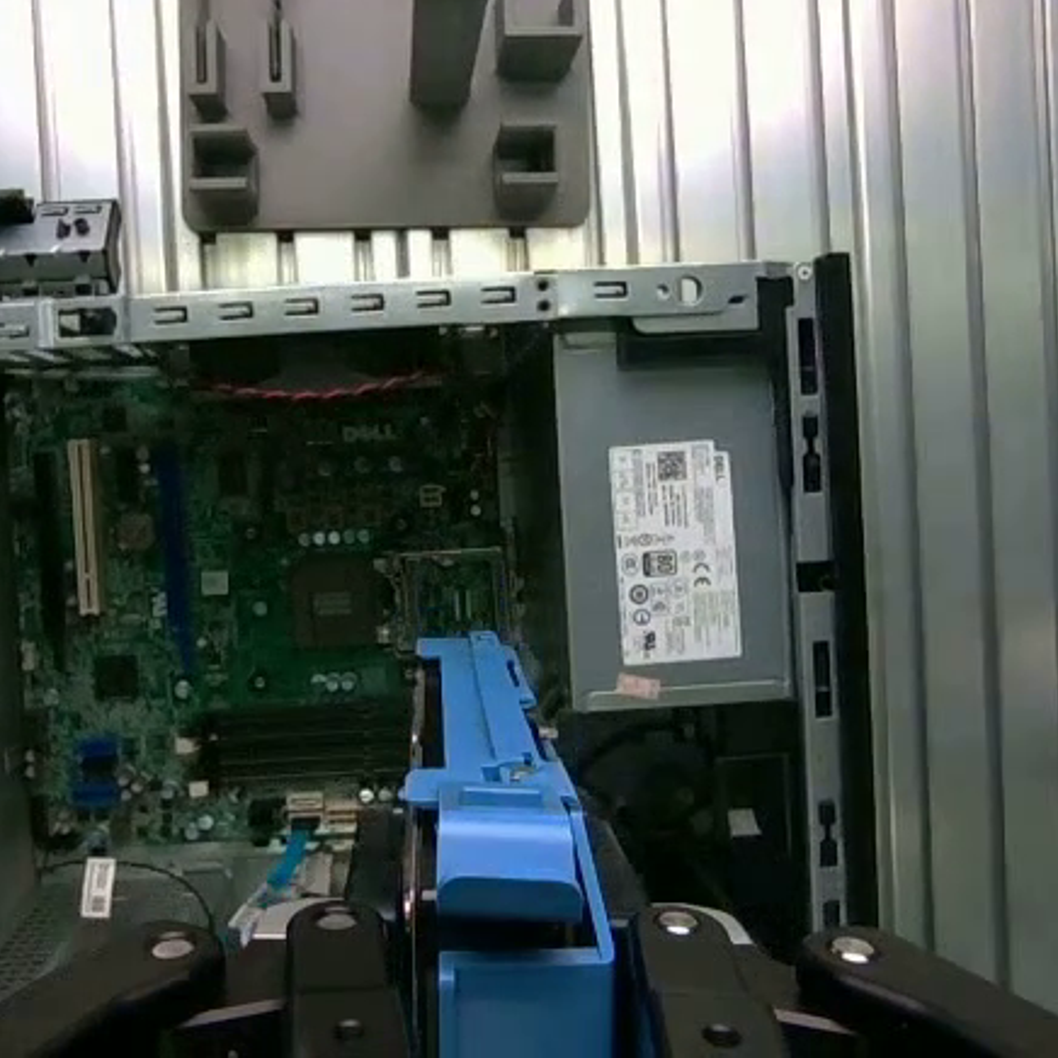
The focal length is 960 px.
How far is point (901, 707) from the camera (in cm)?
50.1
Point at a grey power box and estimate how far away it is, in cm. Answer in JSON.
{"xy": [666, 391], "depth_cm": 33.8}
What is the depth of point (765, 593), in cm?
33.9
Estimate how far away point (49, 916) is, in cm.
45.1
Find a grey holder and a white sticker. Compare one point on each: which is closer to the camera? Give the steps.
Grey holder: pixel (377, 64), depth ≈ 48.2 cm
White sticker: pixel (678, 552), depth ≈ 33.9 cm
Comparison: 33.9 < 48.2
Closer to the camera: white sticker
